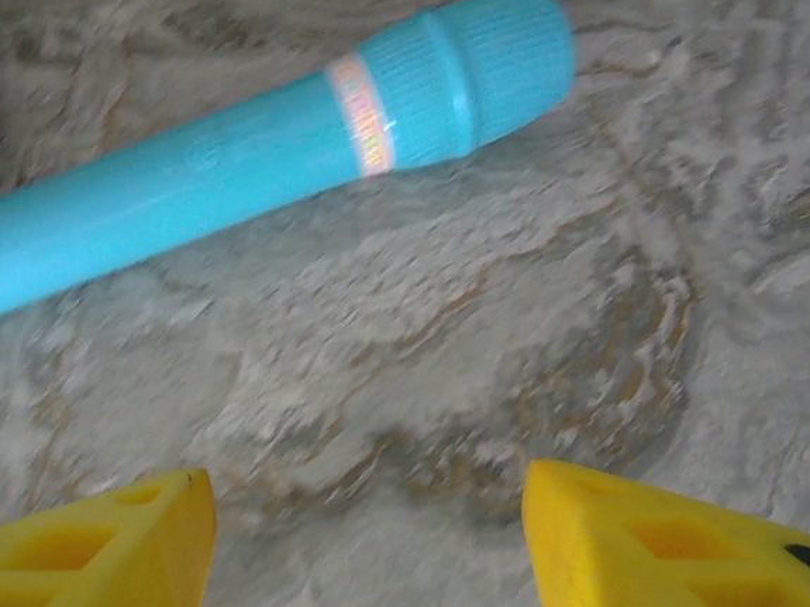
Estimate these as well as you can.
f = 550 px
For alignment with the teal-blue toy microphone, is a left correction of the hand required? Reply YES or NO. NO
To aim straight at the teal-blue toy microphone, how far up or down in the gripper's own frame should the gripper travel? 6.1 cm up
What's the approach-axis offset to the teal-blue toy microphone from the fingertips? ~9.2 cm
